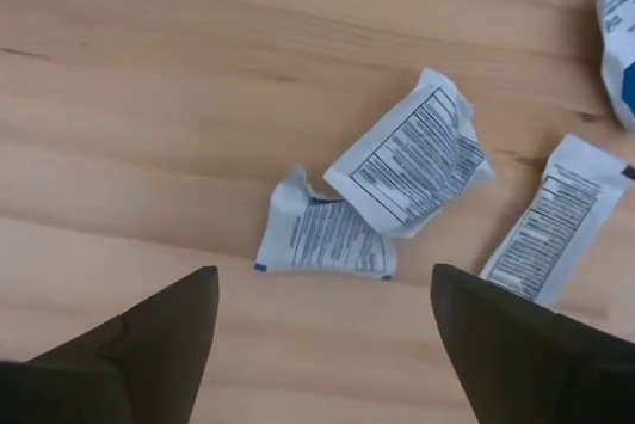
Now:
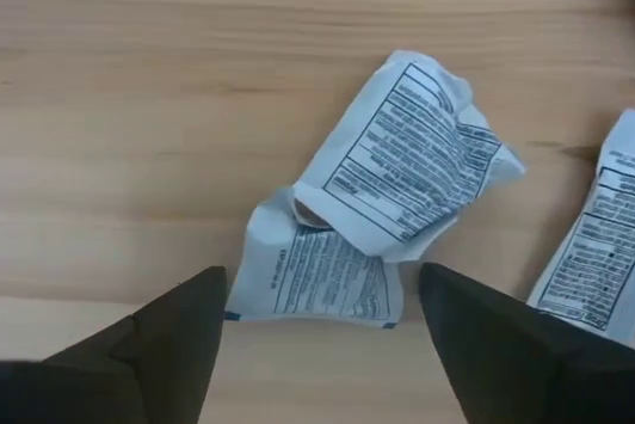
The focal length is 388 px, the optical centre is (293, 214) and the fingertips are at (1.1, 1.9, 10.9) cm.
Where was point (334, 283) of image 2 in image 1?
[339, 242]
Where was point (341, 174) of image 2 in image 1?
[367, 167]
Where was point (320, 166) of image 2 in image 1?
[350, 158]
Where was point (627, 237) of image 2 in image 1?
[558, 231]
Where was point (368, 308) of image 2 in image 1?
[367, 263]
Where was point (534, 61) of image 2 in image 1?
[507, 88]
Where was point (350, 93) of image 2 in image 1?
[380, 100]
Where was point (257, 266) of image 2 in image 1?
[278, 229]
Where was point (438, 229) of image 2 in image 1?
[429, 216]
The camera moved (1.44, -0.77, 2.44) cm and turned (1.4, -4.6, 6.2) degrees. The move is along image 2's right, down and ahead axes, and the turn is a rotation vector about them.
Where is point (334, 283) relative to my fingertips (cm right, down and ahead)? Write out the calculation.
Same point in image 1: (339, 242)
Lens distortion: small
With the camera's turn undone = (339, 242) rotated by (-1.4, 4.6, -6.2) degrees = (374, 245)
Shift in x = 374 - 334 = 40 px
Pixels from centre = 374 - 293 = 81 px
Depth = (focal length * move right - pixels from centre * move ahead) / shift = (388 * 1.44 - 81 * 2.44) / 40 = (558.72 - 197.64) / 40 = 361.08 / 40 = 9.0 cm
Right of the camera = (x - centre x) * depth / focal length = (334 - 293) * 9.0 / 388 = 1.0 cm
Down from the camera = (y - centre y) * depth / focal length = (283 - 214) * 9.0 / 388 = 1.6 cm
Offset = (right, down, depth) - fingertips = (1.0, 1.6, 9.0) - (1.1, 1.9, 10.9) = (-0.1, -0.3, -1.9) cm
Is that point where the fingertips would close? yes
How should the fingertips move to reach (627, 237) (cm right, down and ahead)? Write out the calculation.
Same point in image 1: (558, 231)
Lens distortion: small
With the camera's turn undone = (558, 231) rotated by (-1.4, 4.6, -6.2) degrees = (607, 210)
Shift in y = 210 - 237 = -27 px
Pixels from centre = 210 - 214 = -4 px
Depth = (focal length * move down - pixels from centre * move ahead) / shift = (388 * (-0.77) - (-4) * 2.44) / (-27) = (-298.76 - (-9.76)) / (-27) = -289 / (-27) = 10.7 cm
Right of the camera = (x - centre x) * depth / focal length = (627 - 293) * 10.7 / 388 = 9.2 cm
Down from the camera = (y - centre y) * depth / focal length = (237 - 214) * 10.7 / 388 = 0.6 cm
Offset = (right, down, depth) - fingertips = (9.2, 0.6, 10.7) - (1.1, 1.9, 10.9) = (8.1, -1.3, -0.2) cm
Is that point where the fingertips would close? no
